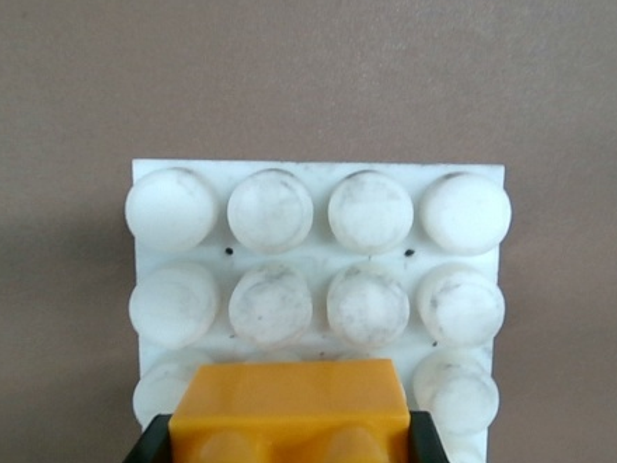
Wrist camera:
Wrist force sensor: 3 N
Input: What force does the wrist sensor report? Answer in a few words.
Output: 3 N
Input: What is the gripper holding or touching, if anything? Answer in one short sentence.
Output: It appears to be holding a yellow-orange toy brick.
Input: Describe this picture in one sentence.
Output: A yellow-orange block is in front of a white board with rows of round studs, which lies on a plain brown surface.
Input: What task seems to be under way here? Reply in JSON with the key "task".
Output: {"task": "placing a yellow-orange brick onto a white studded base"}
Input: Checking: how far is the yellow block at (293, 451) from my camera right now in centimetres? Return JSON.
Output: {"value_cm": 13.9}
